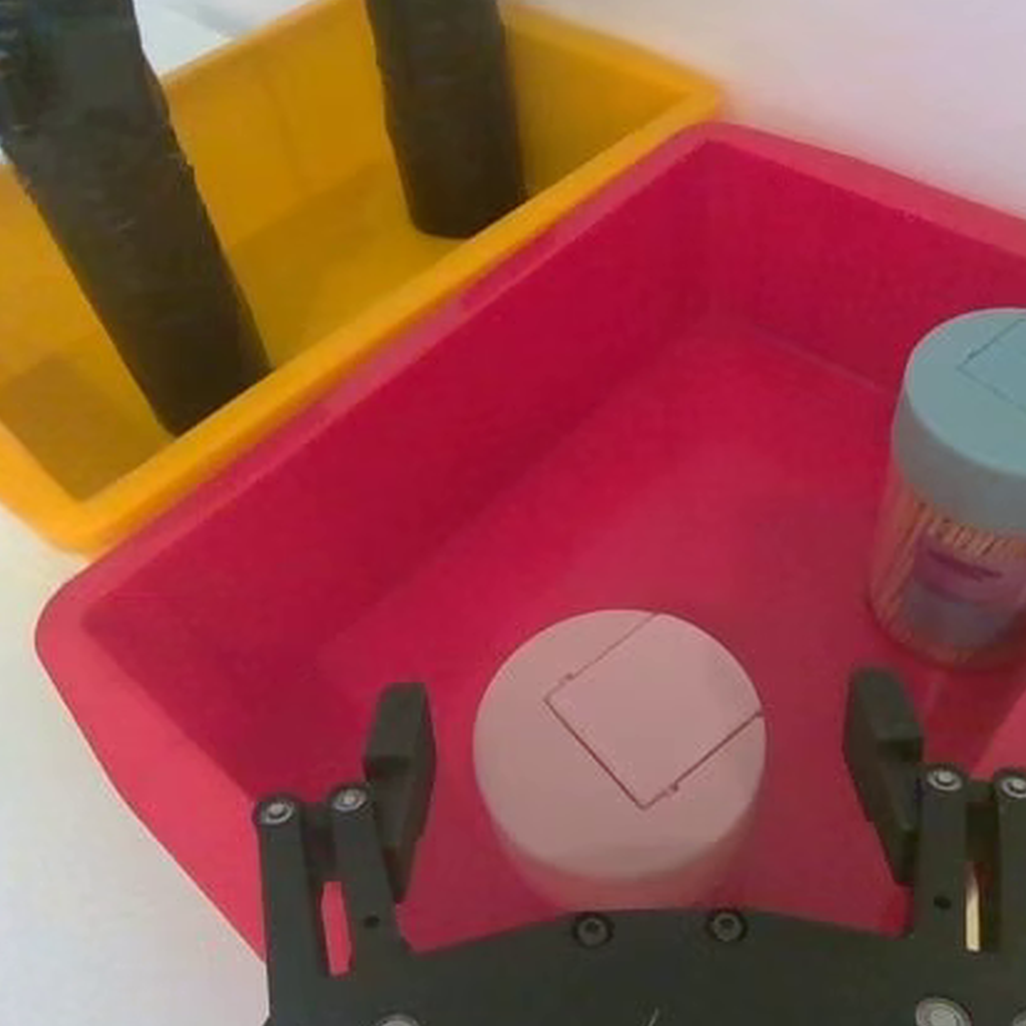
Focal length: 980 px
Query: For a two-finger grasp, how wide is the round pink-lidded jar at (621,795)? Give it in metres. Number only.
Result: 0.049
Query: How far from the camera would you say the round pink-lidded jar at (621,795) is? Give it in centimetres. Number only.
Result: 15.8
